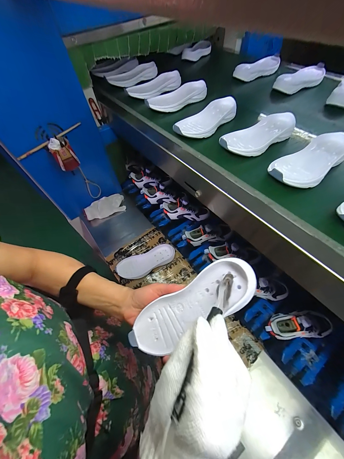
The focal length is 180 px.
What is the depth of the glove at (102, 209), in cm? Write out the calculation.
Edges: (84, 213), (123, 200)
Actual size across the line of sight ≈ 19.1 cm
Size in pixels = √((123 − 84)² + (213 − 200)²) = 41 px
Distance = focal length × actual size ÷ size in pixels = 180 × 19.1 ÷ 41 = 83.9 cm
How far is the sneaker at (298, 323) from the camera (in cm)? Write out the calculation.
Edges: (264, 327), (331, 323)
Actual size across the line of sight ≈ 20.0 cm
Size in pixels = √((331 − 264)² + (327 − 323)²) = 67 px
Distance = focal length × actual size ÷ size in pixels = 180 × 20.0 ÷ 67 = 53.7 cm
